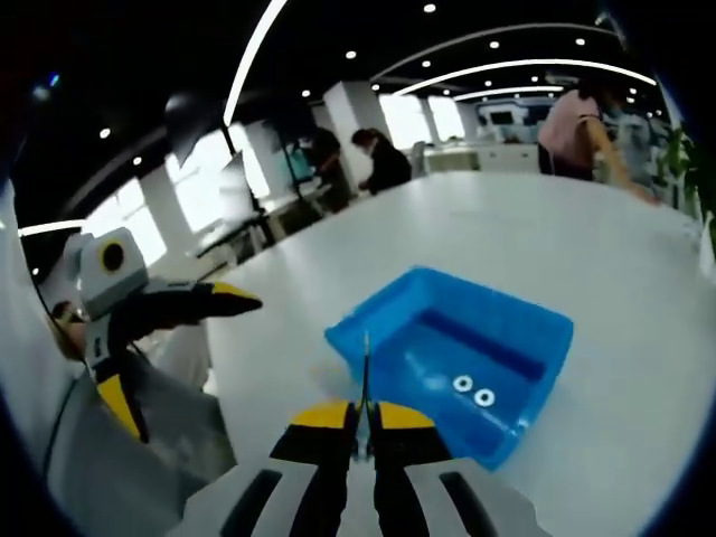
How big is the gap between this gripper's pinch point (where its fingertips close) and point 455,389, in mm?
86

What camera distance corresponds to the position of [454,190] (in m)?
0.687

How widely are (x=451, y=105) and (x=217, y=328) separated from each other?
644.4 centimetres

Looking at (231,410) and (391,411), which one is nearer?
(391,411)

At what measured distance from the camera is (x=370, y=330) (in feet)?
0.741

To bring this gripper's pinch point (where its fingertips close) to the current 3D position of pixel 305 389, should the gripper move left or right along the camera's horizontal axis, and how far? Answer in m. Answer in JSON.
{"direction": "left", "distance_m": 0.059}

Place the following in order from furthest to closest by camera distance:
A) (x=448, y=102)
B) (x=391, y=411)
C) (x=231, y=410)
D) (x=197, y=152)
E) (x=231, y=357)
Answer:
(x=448, y=102), (x=197, y=152), (x=231, y=357), (x=231, y=410), (x=391, y=411)

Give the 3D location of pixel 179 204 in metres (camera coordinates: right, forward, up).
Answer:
(-2.961, 2.861, 1.348)

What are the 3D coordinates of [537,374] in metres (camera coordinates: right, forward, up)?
(0.144, 0.144, -0.071)

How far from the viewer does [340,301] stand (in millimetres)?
337

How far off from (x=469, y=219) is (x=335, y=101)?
165.47 inches

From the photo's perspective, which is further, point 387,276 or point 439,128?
point 439,128

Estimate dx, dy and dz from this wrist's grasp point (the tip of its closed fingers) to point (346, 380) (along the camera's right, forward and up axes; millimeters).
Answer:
(-18, 88, -28)

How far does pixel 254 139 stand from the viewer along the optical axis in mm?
3145

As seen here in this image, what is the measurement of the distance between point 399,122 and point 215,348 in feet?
16.798

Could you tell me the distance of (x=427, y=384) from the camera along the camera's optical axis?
0.595ft

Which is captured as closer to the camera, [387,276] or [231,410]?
[231,410]

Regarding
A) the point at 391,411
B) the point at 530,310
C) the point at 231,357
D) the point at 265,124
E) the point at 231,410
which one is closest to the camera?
the point at 391,411

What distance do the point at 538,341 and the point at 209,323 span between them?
522 millimetres

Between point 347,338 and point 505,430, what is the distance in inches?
6.03

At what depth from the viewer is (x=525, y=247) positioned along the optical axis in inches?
11.96

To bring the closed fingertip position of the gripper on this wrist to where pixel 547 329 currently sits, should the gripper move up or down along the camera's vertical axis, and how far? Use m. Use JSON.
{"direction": "up", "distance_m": 0.029}

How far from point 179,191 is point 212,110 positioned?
3.479 m

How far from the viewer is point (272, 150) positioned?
1.731 metres

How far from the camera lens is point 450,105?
4.235 m

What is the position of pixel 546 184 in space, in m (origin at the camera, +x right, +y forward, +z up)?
(0.615, 0.549, 0.340)

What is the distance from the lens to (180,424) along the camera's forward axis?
16.2 centimetres
